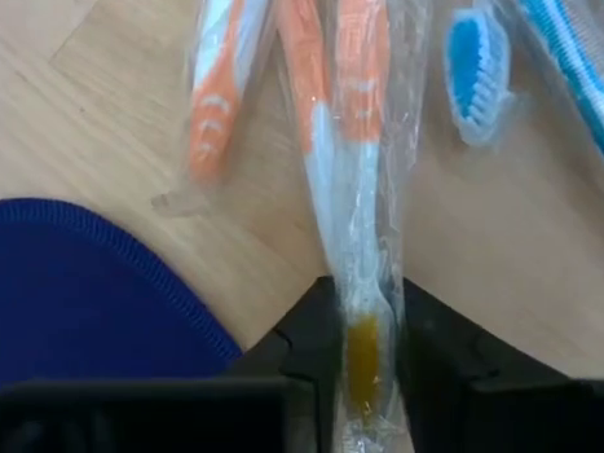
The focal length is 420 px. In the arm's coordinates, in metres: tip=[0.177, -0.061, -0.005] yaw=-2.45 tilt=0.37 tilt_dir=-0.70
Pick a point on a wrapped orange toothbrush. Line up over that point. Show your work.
Wrapped orange toothbrush: pixel (352, 188)
Going straight down, the gripper lands at: (359, 292)
Error right in the picture ≈ -0.002 m
Error up in the picture ≈ 0.026 m
Picture right, in the arm's axes = (cos(yaw), sin(yaw)) = (cos(-2.45), sin(-2.45)) = (-0.770, -0.638)
Picture up, in the arm's axes = (-sin(yaw), cos(yaw)) = (0.638, -0.770)
Move = error right × picture right + error up × picture up = -0.002 × (-0.770, -0.638) + 0.026 × (0.638, -0.770) = (0.018, -0.019) m
Goal = tip + move = (0.177, -0.061) + (0.018, -0.019) = (0.195, -0.080) m
Length of the move = √(0.018² + (-0.019)²) = 0.026 m
Already lined up (within 0.02 m)? 0.026 ≥ 0.02, so no
